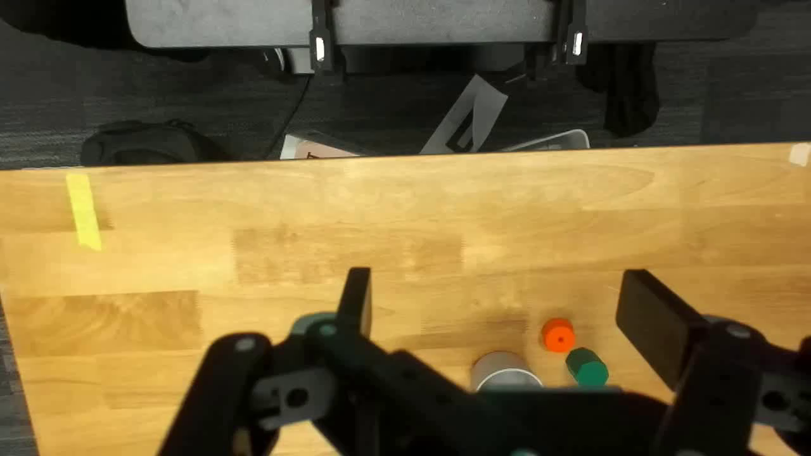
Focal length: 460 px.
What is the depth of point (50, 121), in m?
1.30
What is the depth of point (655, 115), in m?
1.30
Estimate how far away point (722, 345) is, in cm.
11.0
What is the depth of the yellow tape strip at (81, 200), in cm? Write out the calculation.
Actual size ≈ 8.7 cm
Edge pixels: (76, 173), (91, 249)
Apparent size = √((91 − 76)² + (249 − 173)²) = 77 px
Distance = focal length × actual size / apparent size = 460 × 8.7 / 77 = 52.0 cm
